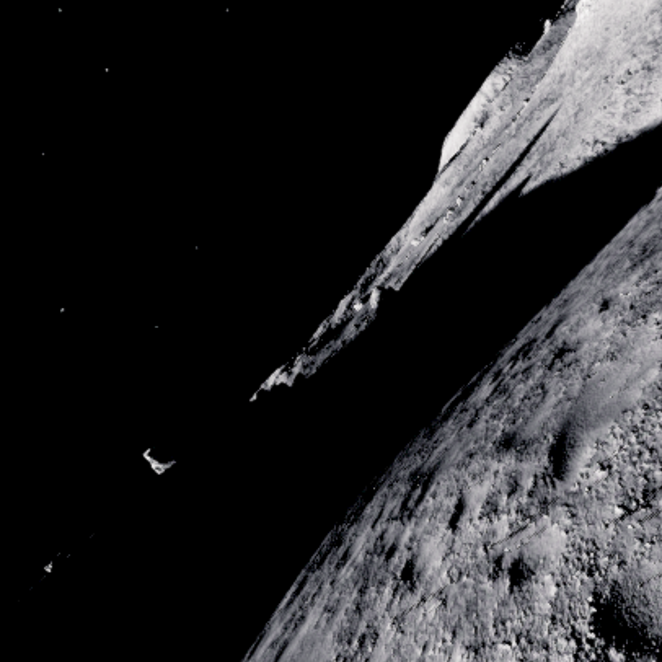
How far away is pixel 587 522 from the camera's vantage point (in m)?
3.53

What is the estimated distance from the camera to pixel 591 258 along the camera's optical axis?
708 inches

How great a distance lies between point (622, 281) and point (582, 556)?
6074 millimetres

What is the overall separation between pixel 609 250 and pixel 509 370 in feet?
22.4

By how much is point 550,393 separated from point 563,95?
7532cm

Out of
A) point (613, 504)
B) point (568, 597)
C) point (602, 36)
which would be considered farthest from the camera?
point (602, 36)

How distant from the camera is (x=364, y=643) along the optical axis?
6008 mm

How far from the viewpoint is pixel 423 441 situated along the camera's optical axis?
13.2 m

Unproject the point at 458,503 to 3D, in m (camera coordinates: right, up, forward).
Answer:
(1.70, -2.26, 6.43)

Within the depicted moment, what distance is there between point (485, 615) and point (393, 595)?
8.38 feet

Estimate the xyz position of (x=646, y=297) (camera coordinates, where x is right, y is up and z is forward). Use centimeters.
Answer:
(403, 42, 619)

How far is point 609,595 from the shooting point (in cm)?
284

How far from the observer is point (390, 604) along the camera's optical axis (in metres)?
6.13

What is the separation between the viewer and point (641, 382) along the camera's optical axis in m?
4.38

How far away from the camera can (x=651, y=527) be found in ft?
9.60

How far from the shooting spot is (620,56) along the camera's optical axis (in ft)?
166

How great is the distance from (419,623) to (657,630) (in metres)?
3.06

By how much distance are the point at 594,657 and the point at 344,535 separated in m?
9.77

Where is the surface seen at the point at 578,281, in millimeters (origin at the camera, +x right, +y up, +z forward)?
(7382, 1443, 14767)

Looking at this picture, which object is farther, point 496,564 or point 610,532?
point 496,564

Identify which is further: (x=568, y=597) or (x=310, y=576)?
(x=310, y=576)

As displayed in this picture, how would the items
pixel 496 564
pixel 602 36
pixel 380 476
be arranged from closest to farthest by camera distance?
pixel 496 564 < pixel 380 476 < pixel 602 36

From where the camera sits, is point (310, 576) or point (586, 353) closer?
point (586, 353)
